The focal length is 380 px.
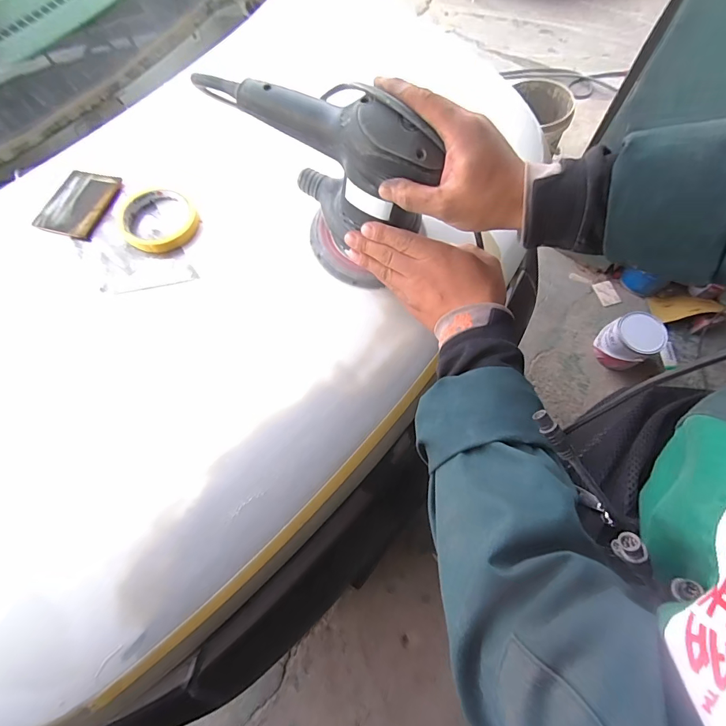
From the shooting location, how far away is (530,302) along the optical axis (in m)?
0.760

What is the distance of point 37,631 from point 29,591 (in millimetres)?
37

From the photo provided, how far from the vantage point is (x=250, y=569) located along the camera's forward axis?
384mm

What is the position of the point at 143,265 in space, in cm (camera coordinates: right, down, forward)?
(-26.4, -11.8, 45.8)

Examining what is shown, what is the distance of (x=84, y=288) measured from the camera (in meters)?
0.450

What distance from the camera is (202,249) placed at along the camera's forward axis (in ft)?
1.531

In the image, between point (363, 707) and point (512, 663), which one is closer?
point (512, 663)

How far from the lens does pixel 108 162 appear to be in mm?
522

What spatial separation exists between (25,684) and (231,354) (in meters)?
0.349

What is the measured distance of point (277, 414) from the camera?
1.371ft

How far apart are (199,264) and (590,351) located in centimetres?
142.7

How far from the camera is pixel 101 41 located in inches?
25.26

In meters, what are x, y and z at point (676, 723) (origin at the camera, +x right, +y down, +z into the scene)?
(0.108, 0.125, 0.131)

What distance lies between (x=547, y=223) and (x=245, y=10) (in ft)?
2.850

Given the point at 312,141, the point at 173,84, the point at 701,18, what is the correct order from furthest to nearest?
the point at 701,18, the point at 173,84, the point at 312,141

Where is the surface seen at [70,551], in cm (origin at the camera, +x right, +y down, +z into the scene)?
(-28.8, 18.5, 37.4)

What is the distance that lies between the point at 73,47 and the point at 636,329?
1550 mm

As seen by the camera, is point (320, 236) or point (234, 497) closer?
point (234, 497)

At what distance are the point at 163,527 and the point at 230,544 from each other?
0.067 meters

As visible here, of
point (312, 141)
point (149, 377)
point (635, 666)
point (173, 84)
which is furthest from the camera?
point (173, 84)

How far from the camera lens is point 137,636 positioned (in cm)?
36.2

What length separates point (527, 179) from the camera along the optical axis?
0.311 metres
